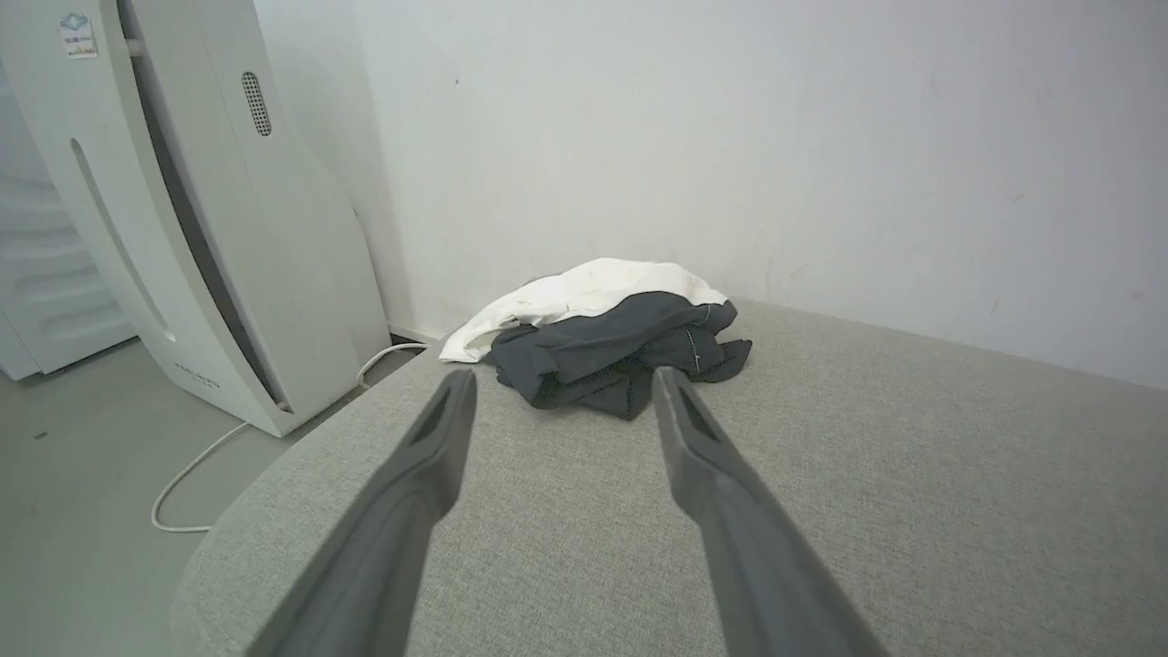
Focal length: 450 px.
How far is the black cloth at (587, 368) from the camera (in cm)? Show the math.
True span ≈ 15.3 cm
Endpoints: (515, 389), (717, 333)
Apparent span = √((717 − 515)² + (389 − 333)²) = 210 px
Depth = focal length × true span / apparent span = 450 × 15.3 / 210 = 32.8 cm
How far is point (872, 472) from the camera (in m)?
0.268
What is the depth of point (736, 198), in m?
0.621
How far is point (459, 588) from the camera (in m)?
0.229
